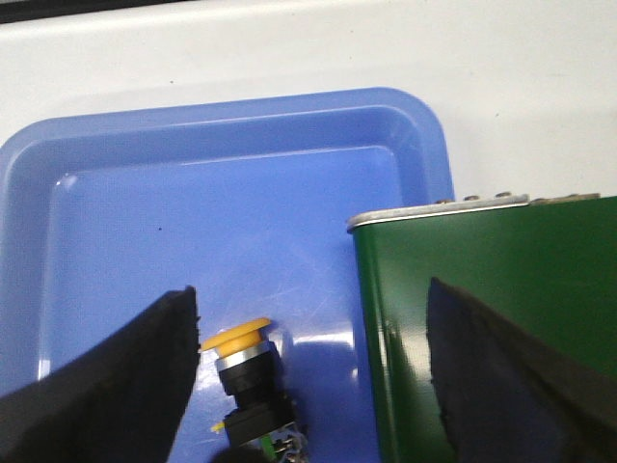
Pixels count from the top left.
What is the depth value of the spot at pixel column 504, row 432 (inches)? 3.1 inches
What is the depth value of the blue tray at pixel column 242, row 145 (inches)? 11.3 inches
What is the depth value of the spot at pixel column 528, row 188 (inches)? 11.1 inches
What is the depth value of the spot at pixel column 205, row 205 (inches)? 11.4 inches
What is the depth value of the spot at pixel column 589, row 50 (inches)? 12.0 inches
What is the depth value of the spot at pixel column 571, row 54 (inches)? 12.0 inches
